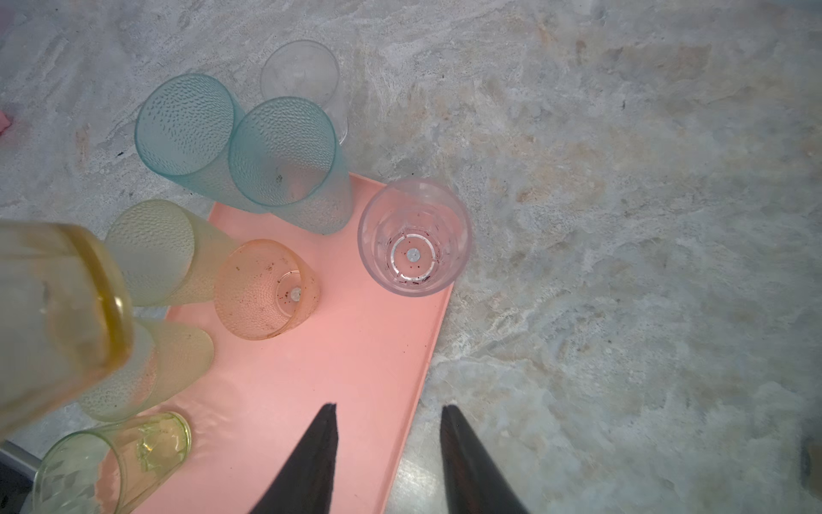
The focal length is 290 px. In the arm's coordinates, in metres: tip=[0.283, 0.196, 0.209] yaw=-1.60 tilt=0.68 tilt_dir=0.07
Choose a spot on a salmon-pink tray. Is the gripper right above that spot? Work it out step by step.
Salmon-pink tray: pixel (352, 359)
Where the gripper would land: (402, 355)
Gap right in the picture ≈ -0.050 m
Gap up in the picture ≈ -0.003 m
Picture right, in the arm's axes = (cos(yaw), sin(yaw)) = (cos(-1.60), sin(-1.60)) = (-0.029, -1.000)
Picture up, in the arm's axes = (-sin(yaw), cos(yaw)) = (1.000, -0.029)
Move = gap right × picture right + gap up × picture up = -0.050 × (-0.029, -1.000) + (-0.003) × (1.000, -0.029) = (-0.002, 0.050) m
Target = tip + move = (0.283, 0.196) + (-0.002, 0.050) = (0.281, 0.246) m
Length of the move = √((-0.002)² + 0.050²) = 0.050 m
Lined up (within 0.02 m)? 0.050 ≥ 0.02, so no
